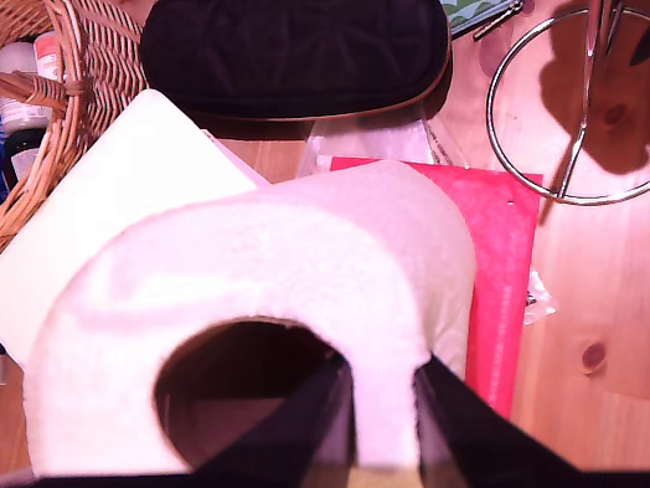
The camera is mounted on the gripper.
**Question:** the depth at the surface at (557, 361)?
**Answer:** about 36.0 cm

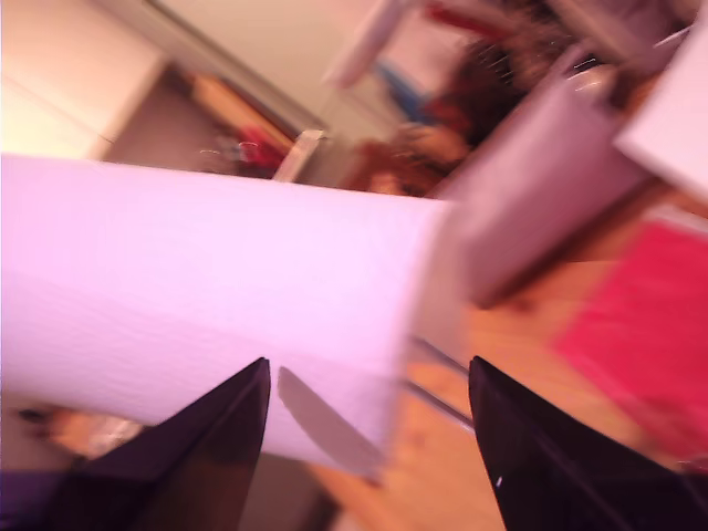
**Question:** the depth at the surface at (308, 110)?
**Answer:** about 214.2 cm

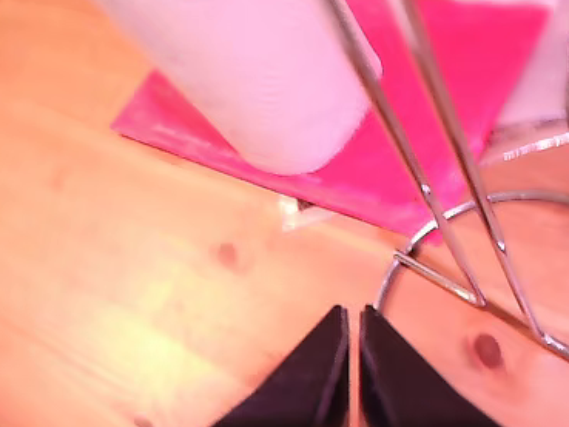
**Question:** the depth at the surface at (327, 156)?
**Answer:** about 39.7 cm

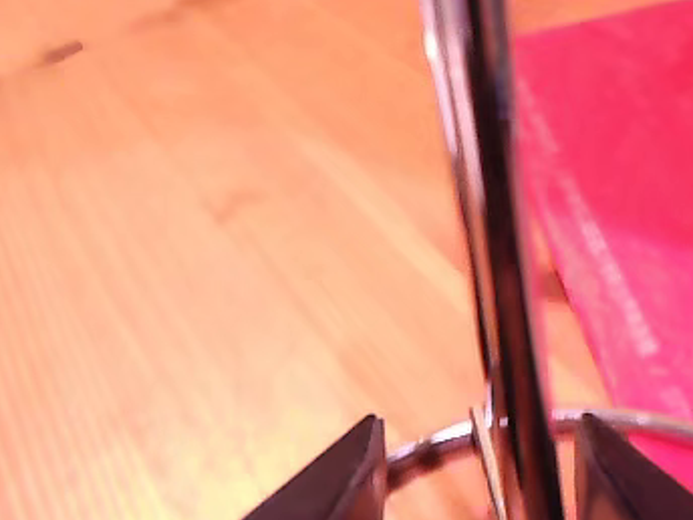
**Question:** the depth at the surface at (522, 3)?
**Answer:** about 37.5 cm

